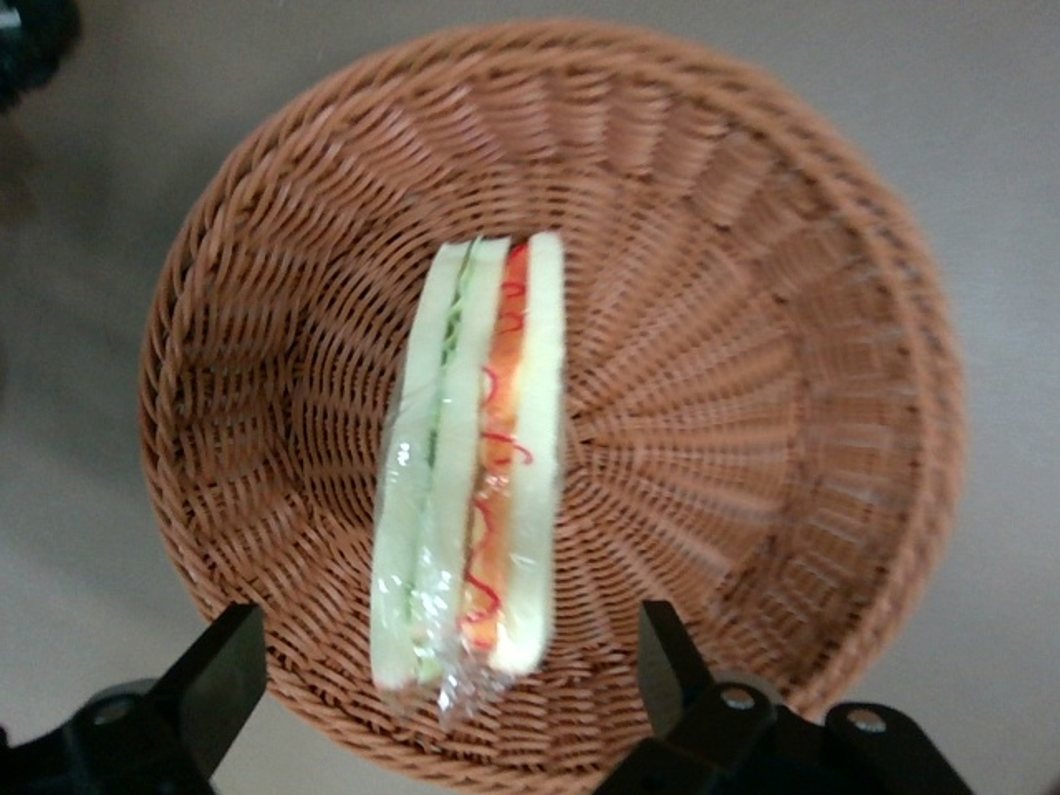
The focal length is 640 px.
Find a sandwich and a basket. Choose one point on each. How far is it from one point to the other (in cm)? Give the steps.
Sandwich: pixel (471, 464), depth: about 18.9 cm
Basket: pixel (756, 332), depth: about 25.1 cm
Gap in the image plane: about 11.5 cm
Depth gap = 25.1 - 18.9 = 6.2 cm
Total distance = sqrt(gap in the image plane^2 + depth gap^2) = sqrt(11.5^2 + 6.2^2) = 13.1 cm
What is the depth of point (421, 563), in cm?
17.6
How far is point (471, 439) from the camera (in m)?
0.19
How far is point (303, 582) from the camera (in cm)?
27.9
